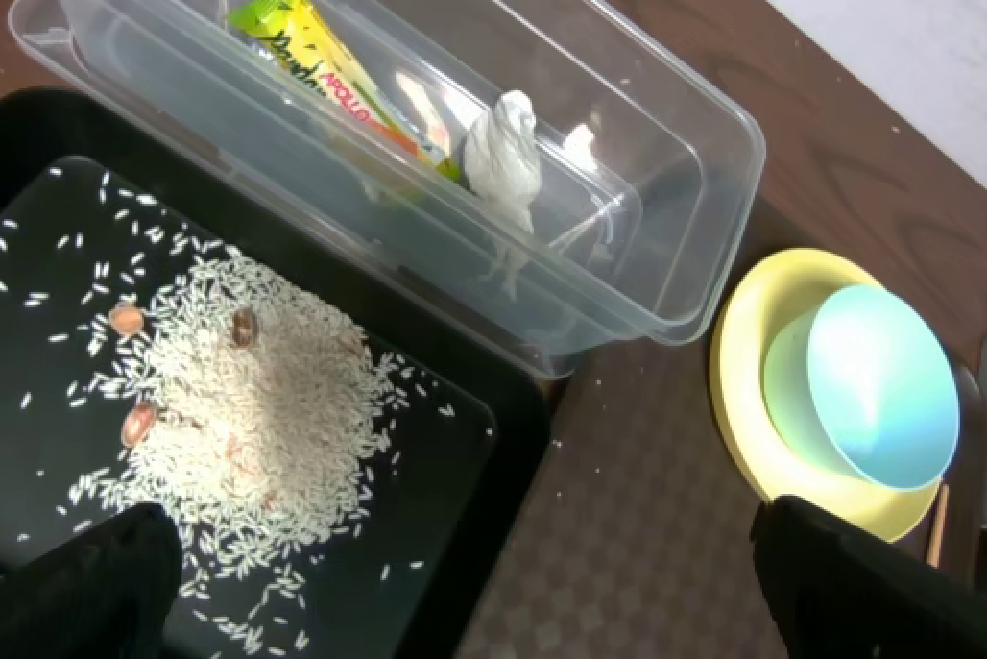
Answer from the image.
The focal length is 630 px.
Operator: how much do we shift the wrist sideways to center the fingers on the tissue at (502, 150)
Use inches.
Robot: Right: 0.8 in
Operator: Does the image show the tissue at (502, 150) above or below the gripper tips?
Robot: Above
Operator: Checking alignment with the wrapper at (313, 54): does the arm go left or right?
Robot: Left
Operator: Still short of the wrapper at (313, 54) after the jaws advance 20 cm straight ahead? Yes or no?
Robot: Yes
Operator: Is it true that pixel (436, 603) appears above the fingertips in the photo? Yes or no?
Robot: No
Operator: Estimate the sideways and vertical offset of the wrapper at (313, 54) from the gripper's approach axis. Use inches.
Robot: Left: 3.2 in; up: 2.1 in
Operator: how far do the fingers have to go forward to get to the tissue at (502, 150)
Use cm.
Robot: 27.3 cm
